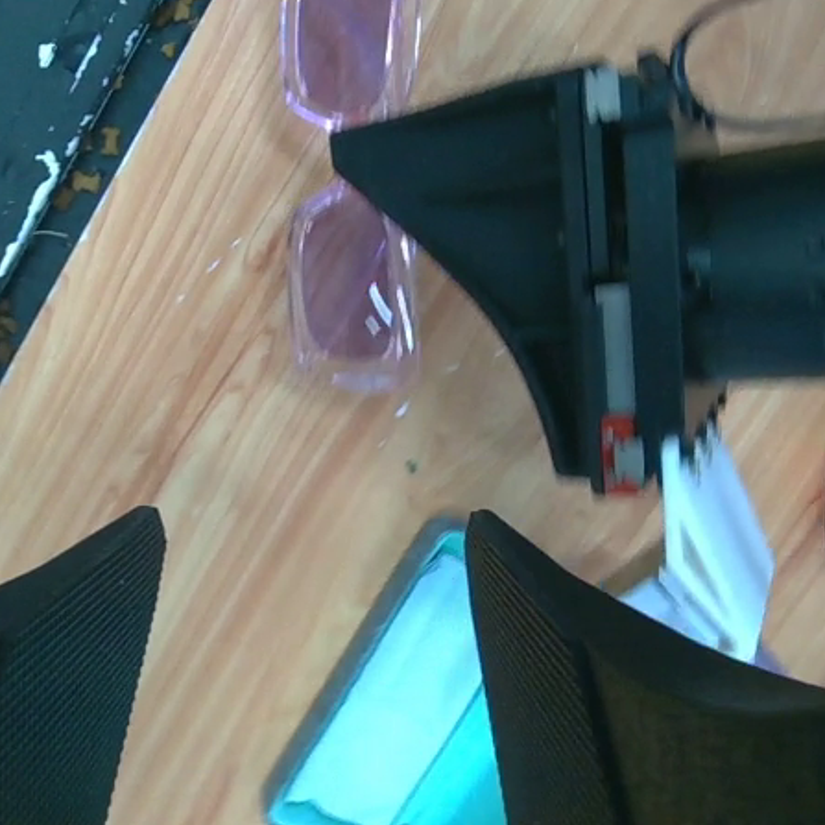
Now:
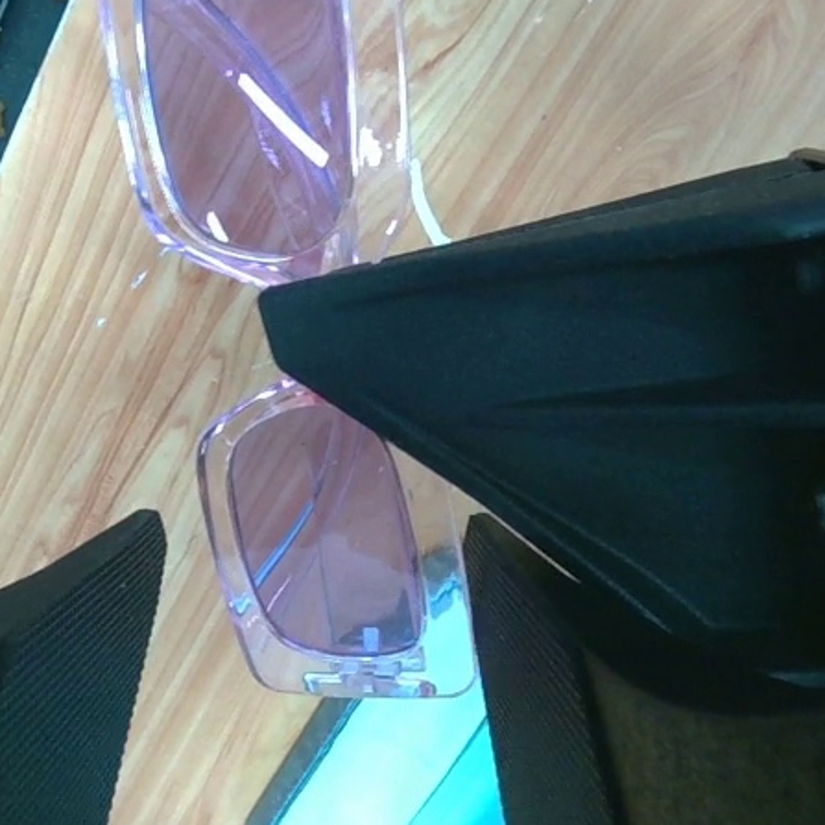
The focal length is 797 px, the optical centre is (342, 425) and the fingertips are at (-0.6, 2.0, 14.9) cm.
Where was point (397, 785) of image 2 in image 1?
[403, 750]
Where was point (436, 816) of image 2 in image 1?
[438, 784]
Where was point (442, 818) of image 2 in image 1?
[443, 786]
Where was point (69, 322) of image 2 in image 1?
[156, 295]
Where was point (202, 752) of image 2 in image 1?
[230, 704]
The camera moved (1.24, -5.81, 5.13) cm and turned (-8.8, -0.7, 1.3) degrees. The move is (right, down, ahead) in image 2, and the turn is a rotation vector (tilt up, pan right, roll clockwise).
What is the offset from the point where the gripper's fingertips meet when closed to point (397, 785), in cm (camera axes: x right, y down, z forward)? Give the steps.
In image 1: (403, 750)
Lens distortion: small
Corrected for the turn = (403, 750) rotated by (8.8, 0.7, -1.3) degrees = (415, 613)
Shift in y = 613 - 785 = -172 px
Pixels from centre = 613 - 425 = 188 px
Depth = (focal length * move down - pixels from centre * move ahead) / shift = (797 * (-5.81) - 188 * 5.13) / (-172) = (-4630.57 - 964.44) / (-172) = -5595.01 / (-172) = 32.5 cm
Right of the camera = (x - centre x) * depth / focal length = (397 - 342) * 32.5 / 797 = 2.2 cm
Down from the camera = (y - centre y) * depth / focal length = (785 - 425) * 32.5 / 797 = 14.7 cm
Offset = (right, down, depth) - fingertips = (2.2, 14.7, 32.5) - (-0.6, 2.0, 14.9) = (2.8, 12.7, 17.6) cm
Between the fingers? no
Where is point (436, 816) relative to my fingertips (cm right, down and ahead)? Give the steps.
In image 1: (438, 784)
Lens distortion: small
Corrected for the turn = (438, 784) rotated by (8.8, 0.7, -1.3) degrees = (449, 643)
Shift in y = 643 - 816 = -173 px
Pixels from centre = 643 - 425 = 218 px
Depth = (focal length * move down - pixels from centre * move ahead) / shift = (797 * (-5.81) - 218 * 5.13) / (-173) = (-4630.57 - 1118.34) / (-173) = -5748.91 / (-173) = 33.2 cm
Right of the camera = (x - centre x) * depth / focal length = (436 - 342) * 33.2 / 797 = 3.9 cm
Down from the camera = (y - centre y) * depth / focal length = (816 - 425) * 33.2 / 797 = 16.3 cm
Offset = (right, down, depth) - fingertips = (3.9, 16.3, 33.2) - (-0.6, 2.0, 14.9) = (4.5, 14.3, 18.3) cm
Between the fingers? no
